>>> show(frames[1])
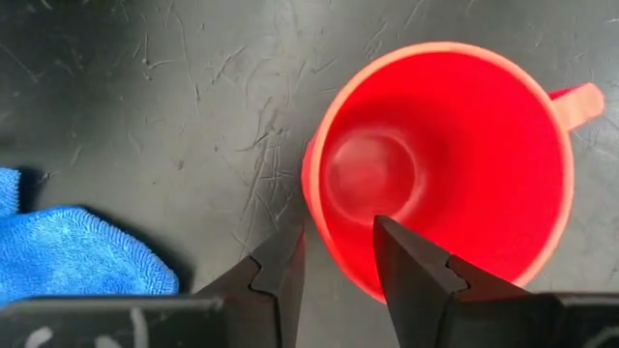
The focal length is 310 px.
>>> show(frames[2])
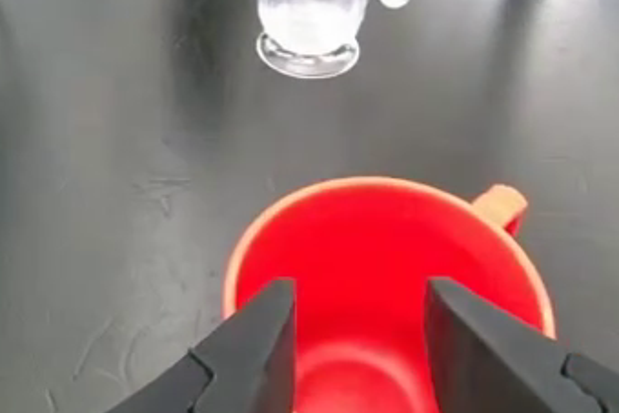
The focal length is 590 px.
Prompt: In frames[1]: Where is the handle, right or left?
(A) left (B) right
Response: (B) right

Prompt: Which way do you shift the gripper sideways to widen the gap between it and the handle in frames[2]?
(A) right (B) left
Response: (B) left

